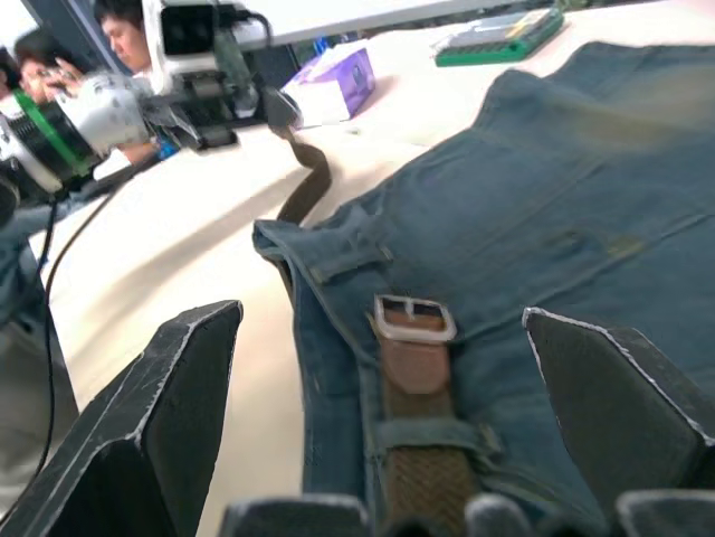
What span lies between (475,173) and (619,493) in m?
0.323

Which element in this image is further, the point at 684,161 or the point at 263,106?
the point at 263,106

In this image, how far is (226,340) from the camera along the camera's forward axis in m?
0.095

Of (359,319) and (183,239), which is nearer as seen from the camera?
(359,319)

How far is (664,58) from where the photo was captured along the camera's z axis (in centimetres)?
38.9

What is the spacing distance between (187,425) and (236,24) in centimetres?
33.5

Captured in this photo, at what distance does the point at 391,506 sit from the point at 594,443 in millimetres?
116

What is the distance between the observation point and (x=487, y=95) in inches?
18.08

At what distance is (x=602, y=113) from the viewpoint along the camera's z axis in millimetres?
361

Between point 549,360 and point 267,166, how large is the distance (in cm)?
51.6

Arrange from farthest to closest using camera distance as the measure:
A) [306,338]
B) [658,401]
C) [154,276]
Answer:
[154,276]
[306,338]
[658,401]

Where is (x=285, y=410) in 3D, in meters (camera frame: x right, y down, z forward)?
(-0.042, 0.085, 0.260)

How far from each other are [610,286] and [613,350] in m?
0.177

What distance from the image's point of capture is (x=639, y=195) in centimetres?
26.8

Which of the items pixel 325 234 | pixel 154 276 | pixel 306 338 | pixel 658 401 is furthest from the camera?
pixel 154 276

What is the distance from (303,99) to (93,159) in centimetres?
31.5

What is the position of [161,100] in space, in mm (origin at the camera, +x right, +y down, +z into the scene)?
(-147, -125, 329)

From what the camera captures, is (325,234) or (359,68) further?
(359,68)

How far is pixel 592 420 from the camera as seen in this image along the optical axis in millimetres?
80

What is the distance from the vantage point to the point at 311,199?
43.9 centimetres

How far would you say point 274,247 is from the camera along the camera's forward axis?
11.52 inches

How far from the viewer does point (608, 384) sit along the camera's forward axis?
0.076m

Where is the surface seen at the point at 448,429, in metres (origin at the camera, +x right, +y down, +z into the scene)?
(0.040, 0.070, 0.189)
